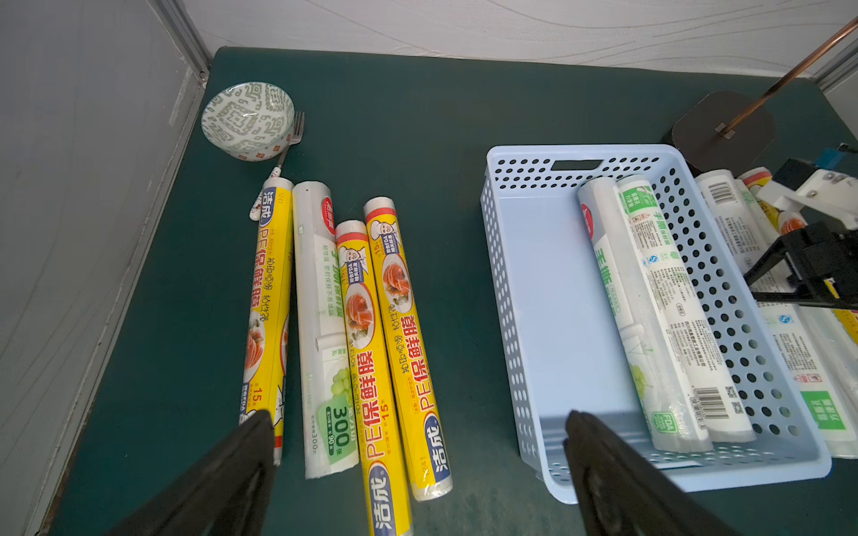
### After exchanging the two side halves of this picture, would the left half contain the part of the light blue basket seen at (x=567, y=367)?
Yes.

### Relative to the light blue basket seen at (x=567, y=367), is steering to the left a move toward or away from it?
Away from.

